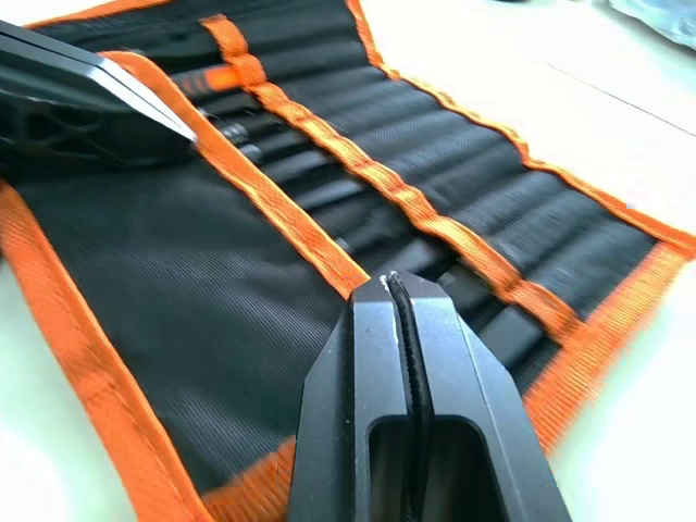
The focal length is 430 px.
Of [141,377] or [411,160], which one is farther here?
[411,160]

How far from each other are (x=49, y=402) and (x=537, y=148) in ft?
0.550

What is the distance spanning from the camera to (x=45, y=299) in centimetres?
9.9

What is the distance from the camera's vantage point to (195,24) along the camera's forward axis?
0.564 ft

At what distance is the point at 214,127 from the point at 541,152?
118mm

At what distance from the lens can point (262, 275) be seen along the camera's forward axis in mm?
108

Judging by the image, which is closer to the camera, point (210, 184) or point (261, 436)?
point (261, 436)

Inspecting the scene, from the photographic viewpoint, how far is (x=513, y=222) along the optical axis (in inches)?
5.03

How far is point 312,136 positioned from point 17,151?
86 millimetres

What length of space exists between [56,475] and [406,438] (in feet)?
0.226

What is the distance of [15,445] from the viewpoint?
0.082 metres

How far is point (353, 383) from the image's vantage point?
0.199 feet

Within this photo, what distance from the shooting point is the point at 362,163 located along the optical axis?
142 millimetres

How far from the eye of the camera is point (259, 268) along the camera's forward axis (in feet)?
0.359

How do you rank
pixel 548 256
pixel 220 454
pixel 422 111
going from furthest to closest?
pixel 422 111, pixel 548 256, pixel 220 454

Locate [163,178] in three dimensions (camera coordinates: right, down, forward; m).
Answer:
(-0.056, -0.024, 0.128)

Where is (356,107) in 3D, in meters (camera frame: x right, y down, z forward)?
(0.002, -0.059, 0.166)

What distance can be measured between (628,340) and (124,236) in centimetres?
13.2

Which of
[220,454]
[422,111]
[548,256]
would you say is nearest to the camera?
[220,454]

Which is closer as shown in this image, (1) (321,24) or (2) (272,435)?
(2) (272,435)

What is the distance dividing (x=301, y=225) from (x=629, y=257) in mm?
96

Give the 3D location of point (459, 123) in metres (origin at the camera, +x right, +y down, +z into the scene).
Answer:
(0.042, -0.051, 0.163)

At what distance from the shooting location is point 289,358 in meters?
0.094
